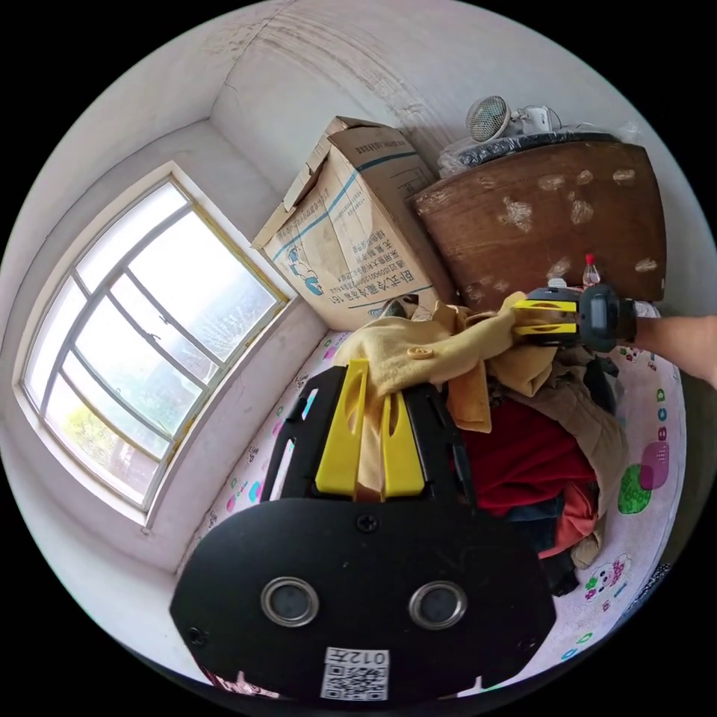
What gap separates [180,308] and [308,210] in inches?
46.05

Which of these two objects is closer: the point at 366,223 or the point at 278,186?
the point at 366,223

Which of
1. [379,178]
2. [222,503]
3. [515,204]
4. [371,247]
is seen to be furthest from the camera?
[222,503]

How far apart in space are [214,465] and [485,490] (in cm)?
166.8

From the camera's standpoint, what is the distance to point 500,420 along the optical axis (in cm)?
30.9

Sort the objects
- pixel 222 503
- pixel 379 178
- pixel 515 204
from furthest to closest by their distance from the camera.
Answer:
pixel 222 503 → pixel 379 178 → pixel 515 204

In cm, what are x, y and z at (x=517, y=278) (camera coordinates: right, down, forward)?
(57.6, -31.2, 61.8)

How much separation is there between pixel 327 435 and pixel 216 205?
188.4 centimetres

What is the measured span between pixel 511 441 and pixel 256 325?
68.46 inches

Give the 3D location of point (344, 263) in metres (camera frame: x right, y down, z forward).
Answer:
(-0.086, -0.467, 0.920)

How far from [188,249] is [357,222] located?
143.2 centimetres

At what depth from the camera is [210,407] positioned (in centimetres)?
120.0

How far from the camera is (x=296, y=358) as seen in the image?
5.300ft

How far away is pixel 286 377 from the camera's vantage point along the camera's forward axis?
1.572 meters

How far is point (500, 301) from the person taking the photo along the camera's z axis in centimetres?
74.3

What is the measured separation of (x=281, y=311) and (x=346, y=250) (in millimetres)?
916

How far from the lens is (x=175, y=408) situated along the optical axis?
1.185 m

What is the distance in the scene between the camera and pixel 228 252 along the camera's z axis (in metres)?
1.358

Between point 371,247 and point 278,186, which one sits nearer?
point 371,247

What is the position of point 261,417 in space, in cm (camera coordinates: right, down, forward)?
(-76.6, 40.5, 144.6)

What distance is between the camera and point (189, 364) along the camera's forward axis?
1.250 metres

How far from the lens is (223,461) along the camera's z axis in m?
1.245
